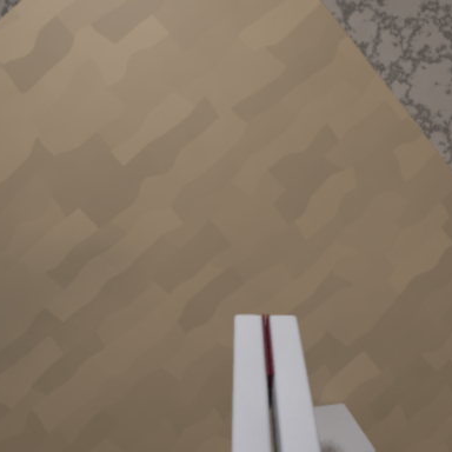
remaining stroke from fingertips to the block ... 28 mm.
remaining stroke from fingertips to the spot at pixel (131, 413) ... 38 mm.
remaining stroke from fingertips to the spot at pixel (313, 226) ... 105 mm.
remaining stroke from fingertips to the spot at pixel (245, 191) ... 112 mm.
